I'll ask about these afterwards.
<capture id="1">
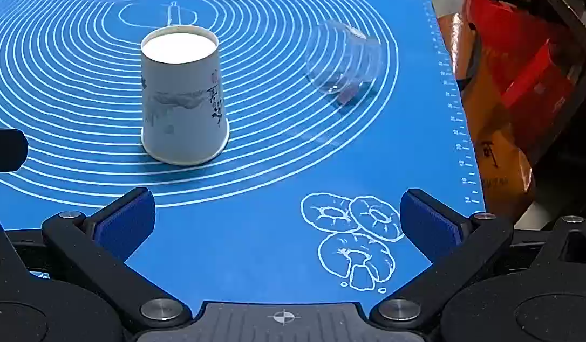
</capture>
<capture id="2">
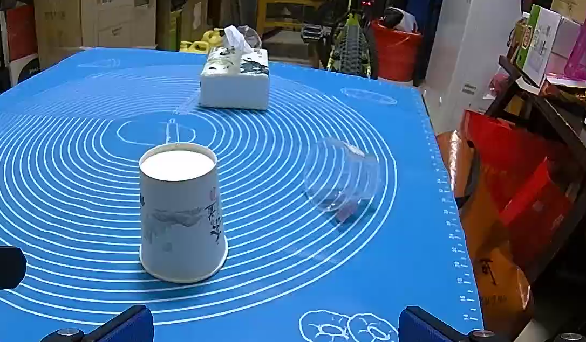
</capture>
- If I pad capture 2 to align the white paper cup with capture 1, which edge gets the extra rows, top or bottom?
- bottom
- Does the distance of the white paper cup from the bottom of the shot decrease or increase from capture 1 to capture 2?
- decrease
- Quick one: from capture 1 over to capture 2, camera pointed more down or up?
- up
